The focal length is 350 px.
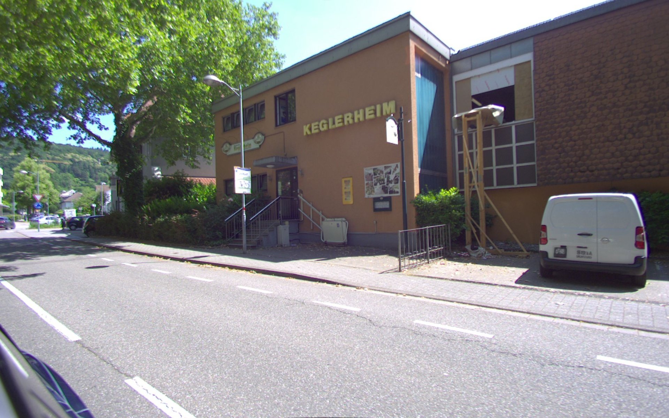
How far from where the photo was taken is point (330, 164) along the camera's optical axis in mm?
13803

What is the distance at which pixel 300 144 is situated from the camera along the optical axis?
14945 millimetres

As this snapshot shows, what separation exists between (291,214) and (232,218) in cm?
301

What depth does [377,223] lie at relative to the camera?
1234cm

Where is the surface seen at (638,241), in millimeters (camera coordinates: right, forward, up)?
(5621, 6325, -604)

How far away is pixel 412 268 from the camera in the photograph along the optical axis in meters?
9.24

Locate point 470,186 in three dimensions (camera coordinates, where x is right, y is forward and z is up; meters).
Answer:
(4.66, 11.50, 0.68)

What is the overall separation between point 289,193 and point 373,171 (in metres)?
5.49

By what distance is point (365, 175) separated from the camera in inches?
499

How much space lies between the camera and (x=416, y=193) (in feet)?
37.4

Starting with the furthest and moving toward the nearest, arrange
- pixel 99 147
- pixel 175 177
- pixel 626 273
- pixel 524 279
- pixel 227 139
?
pixel 175 177
pixel 99 147
pixel 227 139
pixel 524 279
pixel 626 273

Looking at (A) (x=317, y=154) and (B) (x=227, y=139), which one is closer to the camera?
(A) (x=317, y=154)

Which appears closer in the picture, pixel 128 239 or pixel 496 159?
pixel 496 159

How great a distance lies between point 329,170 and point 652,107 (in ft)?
33.0

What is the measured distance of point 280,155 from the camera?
1579 cm

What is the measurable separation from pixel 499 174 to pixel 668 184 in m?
4.51

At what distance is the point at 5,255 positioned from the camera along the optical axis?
1470 centimetres

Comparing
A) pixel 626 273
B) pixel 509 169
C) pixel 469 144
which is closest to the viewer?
pixel 626 273

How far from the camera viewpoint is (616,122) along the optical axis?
1026 centimetres

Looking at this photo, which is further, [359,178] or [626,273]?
[359,178]

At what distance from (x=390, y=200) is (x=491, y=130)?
4.80 m

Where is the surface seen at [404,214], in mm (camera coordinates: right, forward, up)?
(2419, 11242, -209)

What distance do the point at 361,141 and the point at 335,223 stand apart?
123 inches
